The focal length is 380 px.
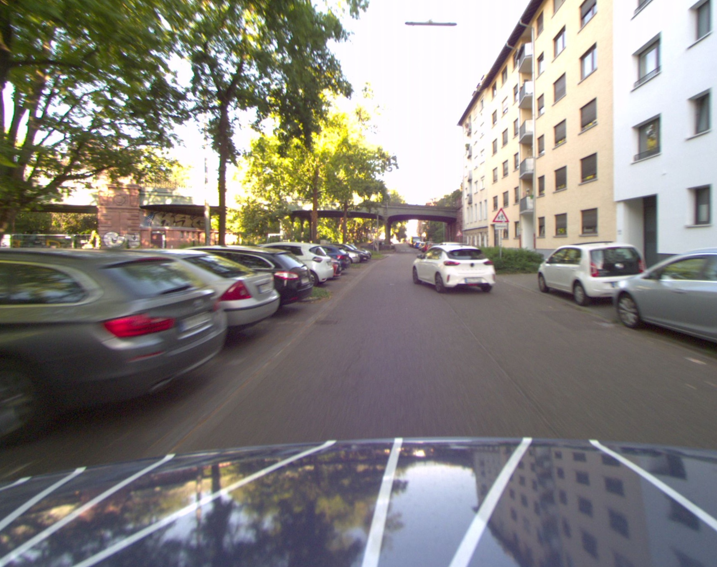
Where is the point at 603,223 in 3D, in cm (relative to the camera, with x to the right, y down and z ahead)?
(1171, -282, 1667)

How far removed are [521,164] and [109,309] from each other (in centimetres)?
2878

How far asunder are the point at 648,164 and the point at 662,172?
902 millimetres

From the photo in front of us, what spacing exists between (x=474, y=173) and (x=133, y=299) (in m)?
44.5

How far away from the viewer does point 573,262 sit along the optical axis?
924 centimetres

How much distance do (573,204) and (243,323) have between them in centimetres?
2008

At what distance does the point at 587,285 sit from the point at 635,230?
9792 millimetres

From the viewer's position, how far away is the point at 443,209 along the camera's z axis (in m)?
52.8

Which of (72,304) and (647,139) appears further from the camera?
(647,139)

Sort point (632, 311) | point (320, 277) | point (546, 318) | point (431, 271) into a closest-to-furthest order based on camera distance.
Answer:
point (632, 311), point (546, 318), point (431, 271), point (320, 277)

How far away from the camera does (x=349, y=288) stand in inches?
559

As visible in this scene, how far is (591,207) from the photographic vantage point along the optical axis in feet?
58.1

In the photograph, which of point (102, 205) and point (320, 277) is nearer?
point (320, 277)

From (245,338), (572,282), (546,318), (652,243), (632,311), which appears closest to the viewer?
(245,338)

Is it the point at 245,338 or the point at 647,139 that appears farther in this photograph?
the point at 647,139

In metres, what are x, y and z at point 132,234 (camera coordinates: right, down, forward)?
(-19.04, -4.33, 34.75)

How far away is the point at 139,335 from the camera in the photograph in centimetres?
339

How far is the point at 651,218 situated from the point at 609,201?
1907mm

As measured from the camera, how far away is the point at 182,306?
12.8 feet

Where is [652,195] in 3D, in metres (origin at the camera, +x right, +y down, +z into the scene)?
(11.19, -3.33, 13.03)

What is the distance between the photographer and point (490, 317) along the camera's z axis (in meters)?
8.21

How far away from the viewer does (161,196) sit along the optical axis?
3647cm

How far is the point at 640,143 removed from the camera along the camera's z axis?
13847 mm
